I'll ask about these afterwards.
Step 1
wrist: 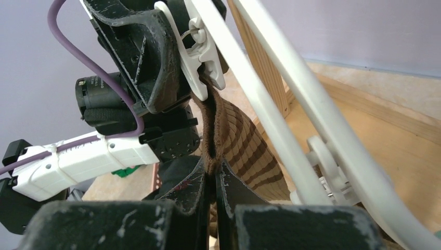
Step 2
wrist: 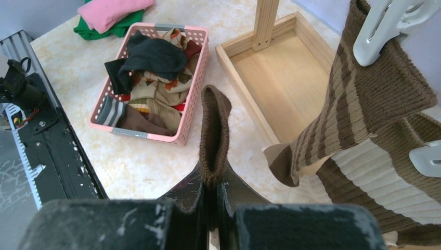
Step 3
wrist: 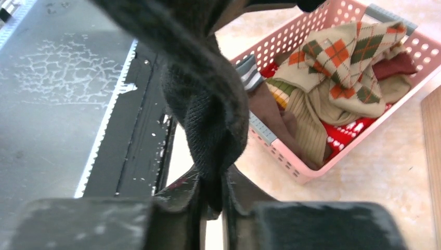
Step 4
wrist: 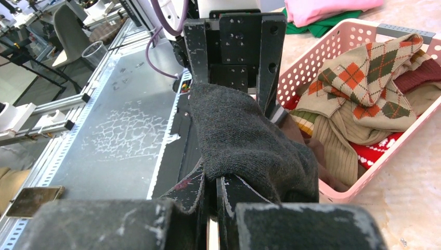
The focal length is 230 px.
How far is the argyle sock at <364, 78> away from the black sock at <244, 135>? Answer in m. ~0.309 m
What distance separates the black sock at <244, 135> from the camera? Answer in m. ~0.118 m
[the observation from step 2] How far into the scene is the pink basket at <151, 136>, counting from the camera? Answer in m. ~0.451 m
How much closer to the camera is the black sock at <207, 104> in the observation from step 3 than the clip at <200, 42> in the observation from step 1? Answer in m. 0.029 m
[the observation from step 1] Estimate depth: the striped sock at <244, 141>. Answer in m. ~0.157 m
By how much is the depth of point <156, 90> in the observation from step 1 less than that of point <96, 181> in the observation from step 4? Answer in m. 0.395 m
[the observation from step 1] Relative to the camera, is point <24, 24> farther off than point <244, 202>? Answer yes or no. yes
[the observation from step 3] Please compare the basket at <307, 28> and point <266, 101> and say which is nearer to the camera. point <266, 101>
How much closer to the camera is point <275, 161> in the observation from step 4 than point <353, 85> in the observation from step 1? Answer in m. 0.415 m
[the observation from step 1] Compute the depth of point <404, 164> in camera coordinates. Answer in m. ~0.401 m
